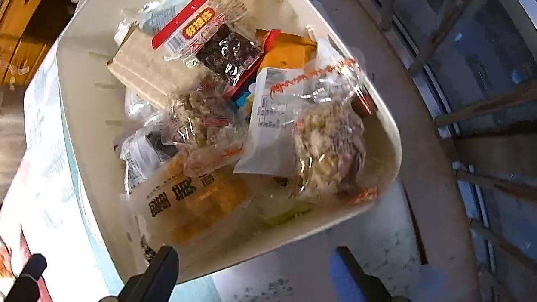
<question>What does the bagged nut clusters measure across?</question>
<answer>3.8 centimetres</answer>
<question>Is the bagged nut clusters or the white bin the nearer one?</question>
<answer>the bagged nut clusters</answer>
